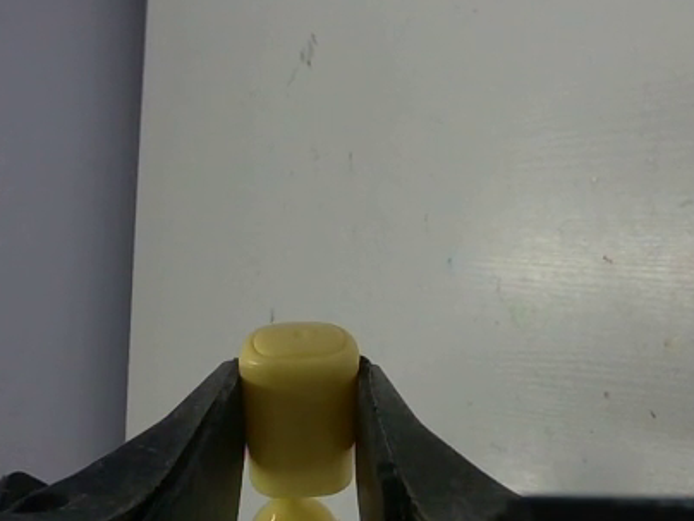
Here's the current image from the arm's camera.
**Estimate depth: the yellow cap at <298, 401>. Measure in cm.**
~13.4 cm.

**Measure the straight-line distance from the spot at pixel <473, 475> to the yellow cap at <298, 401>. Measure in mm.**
~55 mm.

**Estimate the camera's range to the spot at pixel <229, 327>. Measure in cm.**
~59.8 cm.

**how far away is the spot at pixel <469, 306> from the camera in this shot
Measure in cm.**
~43.8 cm.

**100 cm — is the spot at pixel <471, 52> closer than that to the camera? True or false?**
True.

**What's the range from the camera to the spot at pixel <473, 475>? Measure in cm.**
~8.6 cm.

